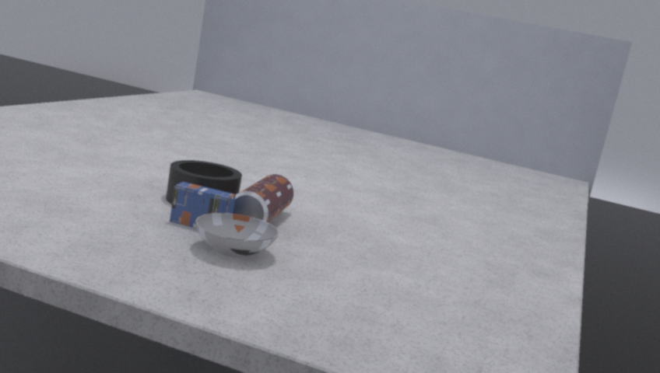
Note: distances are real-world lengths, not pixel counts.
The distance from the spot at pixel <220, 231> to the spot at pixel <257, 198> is 0.07 m.
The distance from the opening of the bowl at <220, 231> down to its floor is 0.03 m.
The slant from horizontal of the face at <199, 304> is 0°.
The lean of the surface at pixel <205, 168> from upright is 0°.
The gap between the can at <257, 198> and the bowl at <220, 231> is 0.03 m.
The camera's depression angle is 13°.
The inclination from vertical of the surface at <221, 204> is 0°.
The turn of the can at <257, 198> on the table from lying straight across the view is 77°.
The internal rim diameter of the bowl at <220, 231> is 0.09 m.
